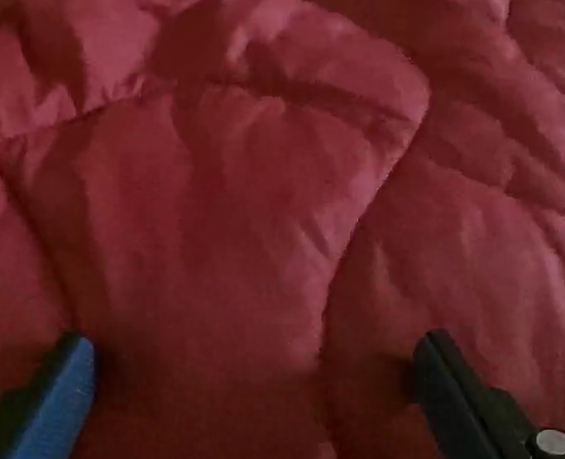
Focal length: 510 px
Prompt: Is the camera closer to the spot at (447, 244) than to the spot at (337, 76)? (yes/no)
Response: Yes.

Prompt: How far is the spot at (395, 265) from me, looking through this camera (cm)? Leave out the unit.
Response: 13.7

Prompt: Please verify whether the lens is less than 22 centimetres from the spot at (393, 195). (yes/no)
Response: Yes.

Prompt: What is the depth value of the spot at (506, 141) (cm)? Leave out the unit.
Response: 17.7

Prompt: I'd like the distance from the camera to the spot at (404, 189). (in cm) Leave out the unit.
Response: 15.3

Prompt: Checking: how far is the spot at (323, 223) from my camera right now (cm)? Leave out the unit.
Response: 14.1

